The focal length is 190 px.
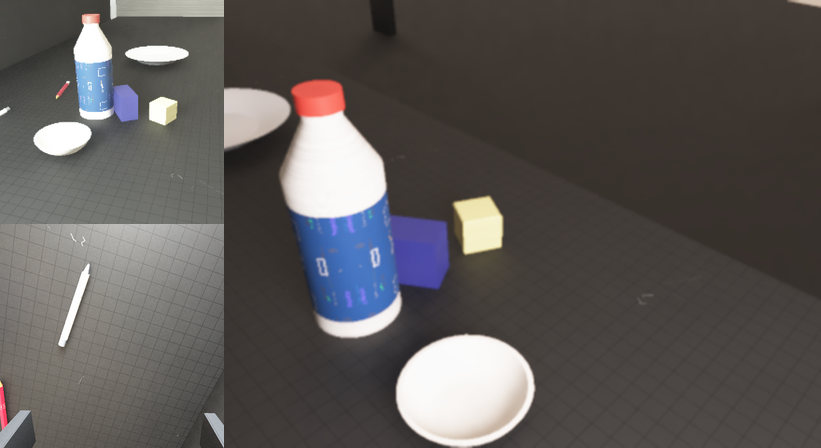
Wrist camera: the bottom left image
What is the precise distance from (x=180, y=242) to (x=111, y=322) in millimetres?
117

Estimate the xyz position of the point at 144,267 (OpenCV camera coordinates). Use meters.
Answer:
(0.036, -0.076, 0.208)

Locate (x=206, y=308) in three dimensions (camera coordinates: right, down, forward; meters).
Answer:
(0.114, -0.033, 0.218)

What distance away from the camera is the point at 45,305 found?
229 mm

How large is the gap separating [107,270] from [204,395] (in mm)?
213

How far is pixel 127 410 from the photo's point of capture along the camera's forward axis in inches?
10.75

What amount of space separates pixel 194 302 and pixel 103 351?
0.416 ft

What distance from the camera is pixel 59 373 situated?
0.850 feet

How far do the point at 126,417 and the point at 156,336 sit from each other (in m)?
0.131

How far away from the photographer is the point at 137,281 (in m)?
0.213

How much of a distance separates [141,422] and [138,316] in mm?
161

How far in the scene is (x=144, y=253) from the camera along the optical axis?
0.203m

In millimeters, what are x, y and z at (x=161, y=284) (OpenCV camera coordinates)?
(57, -59, 213)

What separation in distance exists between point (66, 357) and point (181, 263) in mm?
181

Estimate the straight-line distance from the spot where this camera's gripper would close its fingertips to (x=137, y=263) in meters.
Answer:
0.169

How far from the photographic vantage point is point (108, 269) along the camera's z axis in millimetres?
211

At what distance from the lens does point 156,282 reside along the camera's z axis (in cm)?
21.2

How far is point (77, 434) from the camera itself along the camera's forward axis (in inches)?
11.54

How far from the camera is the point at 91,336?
239 millimetres
